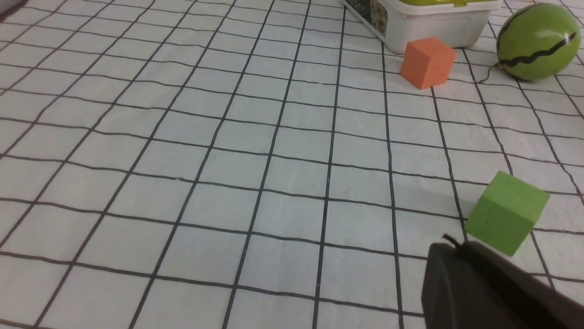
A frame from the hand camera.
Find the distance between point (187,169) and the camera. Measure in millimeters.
Somewhere near 309 mm.
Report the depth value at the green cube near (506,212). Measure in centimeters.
Somewhere near 25.8 cm.
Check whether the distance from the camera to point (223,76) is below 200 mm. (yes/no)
No
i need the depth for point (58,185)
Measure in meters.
0.285 m from the camera.
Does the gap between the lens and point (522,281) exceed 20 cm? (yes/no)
No
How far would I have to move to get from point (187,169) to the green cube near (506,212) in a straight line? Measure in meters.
Roughly 0.220 m in a straight line.
